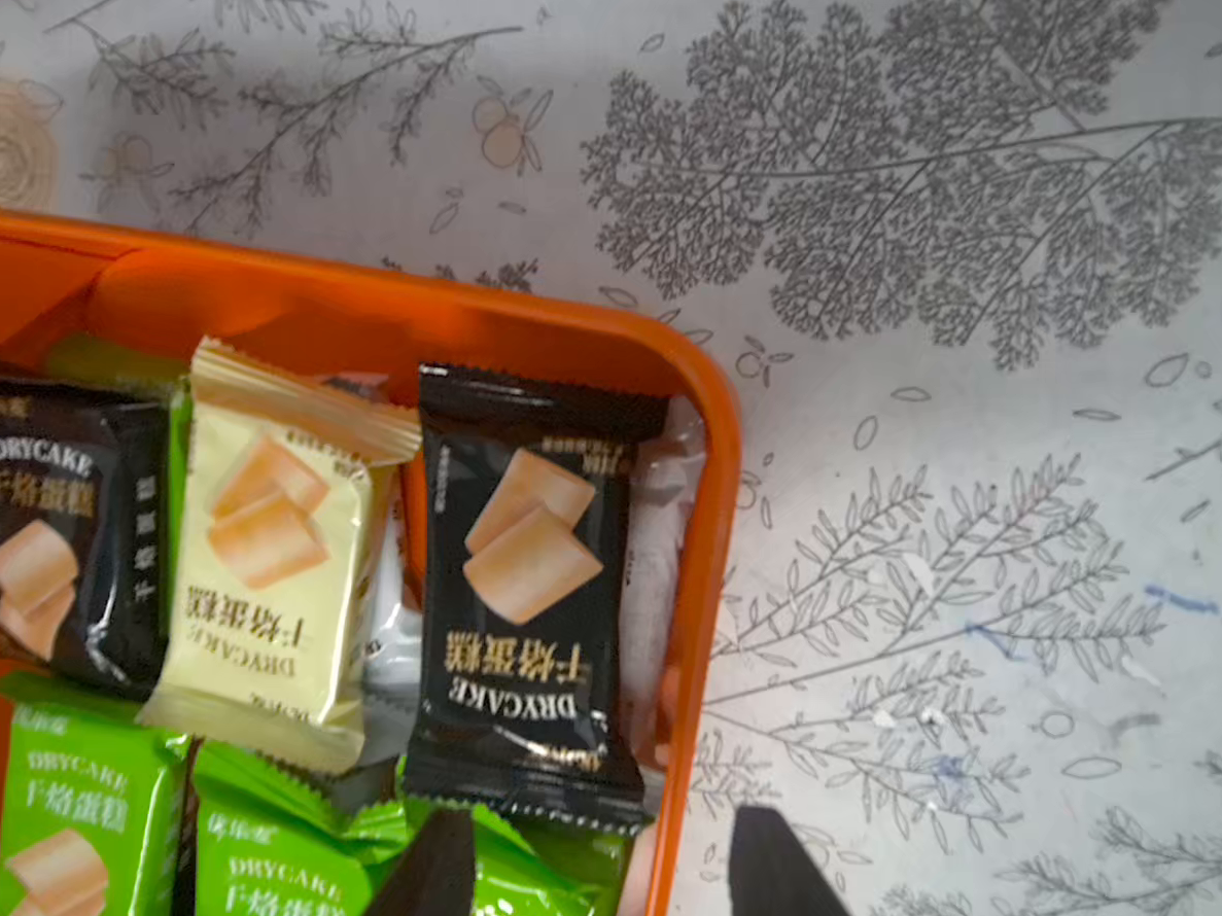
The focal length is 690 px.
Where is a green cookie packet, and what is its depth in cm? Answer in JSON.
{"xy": [298, 860], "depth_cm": 15.6}
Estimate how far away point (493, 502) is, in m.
0.14
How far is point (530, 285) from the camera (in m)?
0.17
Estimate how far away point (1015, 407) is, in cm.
14.7
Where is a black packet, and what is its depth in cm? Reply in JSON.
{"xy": [531, 449], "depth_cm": 13.9}
